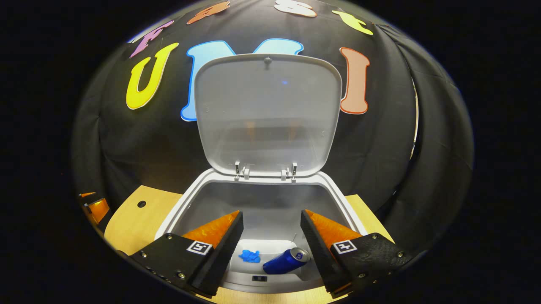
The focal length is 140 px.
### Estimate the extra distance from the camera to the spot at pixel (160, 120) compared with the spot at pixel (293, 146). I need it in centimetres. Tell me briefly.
12.6cm farther.

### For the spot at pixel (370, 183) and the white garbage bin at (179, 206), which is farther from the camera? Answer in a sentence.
I think the spot at pixel (370, 183).

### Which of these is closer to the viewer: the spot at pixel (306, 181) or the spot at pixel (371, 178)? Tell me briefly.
Should be the spot at pixel (306, 181).

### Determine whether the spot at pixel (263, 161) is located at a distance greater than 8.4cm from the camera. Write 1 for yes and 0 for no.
1

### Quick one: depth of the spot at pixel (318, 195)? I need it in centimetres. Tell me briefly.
About 21.0cm from the camera.

